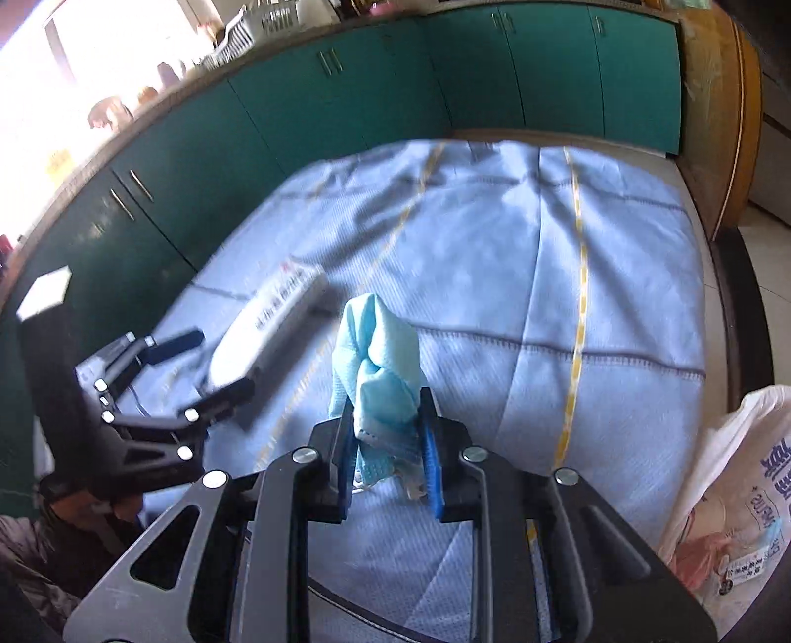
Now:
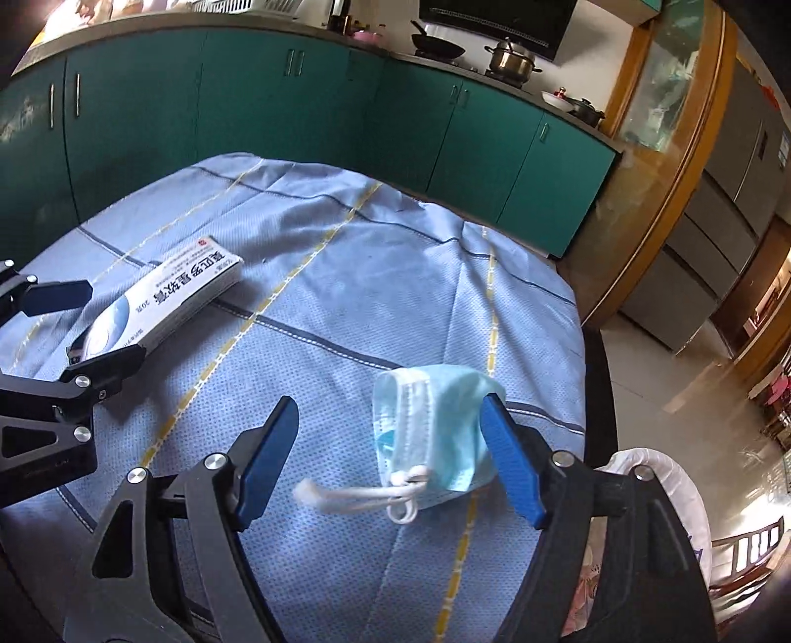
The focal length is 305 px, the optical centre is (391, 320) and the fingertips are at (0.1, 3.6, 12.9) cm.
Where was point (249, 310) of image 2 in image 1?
[340, 310]
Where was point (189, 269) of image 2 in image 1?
[279, 294]
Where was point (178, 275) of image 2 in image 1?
[271, 302]
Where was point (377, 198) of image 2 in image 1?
[446, 159]
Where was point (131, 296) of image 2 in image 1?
[237, 331]
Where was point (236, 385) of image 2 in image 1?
[330, 381]
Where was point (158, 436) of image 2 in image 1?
[272, 436]
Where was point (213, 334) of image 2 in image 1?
[311, 340]
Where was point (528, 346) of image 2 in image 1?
[629, 277]
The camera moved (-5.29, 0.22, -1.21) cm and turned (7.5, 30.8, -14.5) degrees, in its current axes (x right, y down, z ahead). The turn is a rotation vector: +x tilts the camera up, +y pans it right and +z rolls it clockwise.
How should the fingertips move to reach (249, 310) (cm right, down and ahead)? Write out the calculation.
Same point in image 1: (340, 310)
Lens distortion: too large to triangulate
Depth ≈ 18.3 cm
Right of the camera ≈ -9.2 cm
Down from the camera ≈ -0.7 cm
From the fingertips = (right, down, depth) − fingertips = (-9.2, -0.7, 18.3) − (0.1, 3.6, 12.9) = (-9.3, -4.3, 5.4) cm
If I closed now, would that point be between the fingertips? no
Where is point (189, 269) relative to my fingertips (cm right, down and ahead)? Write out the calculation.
Same point in image 1: (279, 294)
Lens distortion: too large to triangulate
Depth ≈ 16.3 cm
Right of the camera ≈ -13.0 cm
Down from the camera ≈ -3.3 cm
From the fingertips = (right, down, depth) − fingertips = (-13.0, -3.3, 16.3) − (0.1, 3.6, 12.9) = (-13.1, -6.9, 3.4) cm
If I closed now, would that point be between the fingertips? no
